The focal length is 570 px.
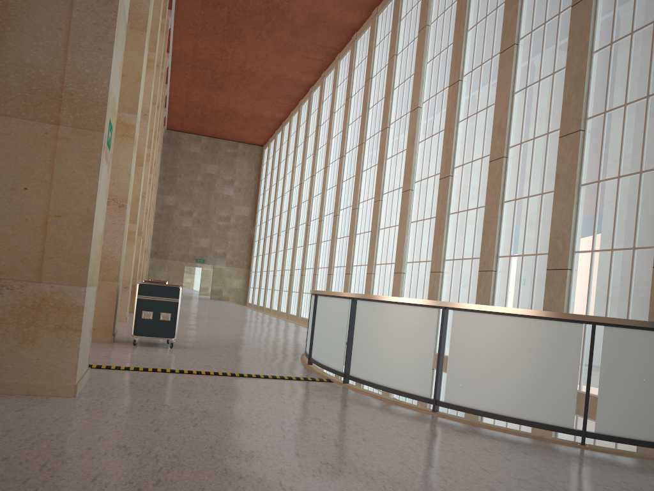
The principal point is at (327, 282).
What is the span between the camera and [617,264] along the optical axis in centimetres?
1275

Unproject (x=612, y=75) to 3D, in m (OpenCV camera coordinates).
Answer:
(6.82, -4.93, 13.49)

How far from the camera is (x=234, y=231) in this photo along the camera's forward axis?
6168 centimetres

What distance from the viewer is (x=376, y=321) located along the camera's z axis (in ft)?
33.4

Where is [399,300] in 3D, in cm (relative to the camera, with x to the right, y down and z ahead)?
(124, 30, 964)

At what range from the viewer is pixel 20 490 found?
4.19 m

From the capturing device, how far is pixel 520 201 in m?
16.4

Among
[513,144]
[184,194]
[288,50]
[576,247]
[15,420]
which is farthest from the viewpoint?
[184,194]

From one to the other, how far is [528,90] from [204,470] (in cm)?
1544

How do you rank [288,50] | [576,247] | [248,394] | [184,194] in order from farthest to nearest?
1. [184,194]
2. [288,50]
3. [576,247]
4. [248,394]

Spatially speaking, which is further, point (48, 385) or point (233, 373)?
point (233, 373)

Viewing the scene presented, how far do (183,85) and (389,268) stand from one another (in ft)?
95.9

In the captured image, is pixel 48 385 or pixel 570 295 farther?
pixel 570 295

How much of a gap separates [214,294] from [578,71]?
166 feet

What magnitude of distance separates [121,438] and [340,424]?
285cm

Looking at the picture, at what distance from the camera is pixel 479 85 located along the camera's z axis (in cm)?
1931

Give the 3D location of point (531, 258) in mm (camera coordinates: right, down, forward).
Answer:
(5678, -667, 15727)

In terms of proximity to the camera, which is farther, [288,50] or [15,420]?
[288,50]

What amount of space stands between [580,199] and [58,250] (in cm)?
1201

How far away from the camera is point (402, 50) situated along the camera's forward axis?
26.4 meters

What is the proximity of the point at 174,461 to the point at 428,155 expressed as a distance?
1951 cm

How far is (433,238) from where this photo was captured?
21482 millimetres

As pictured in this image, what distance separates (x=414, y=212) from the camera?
76.7ft
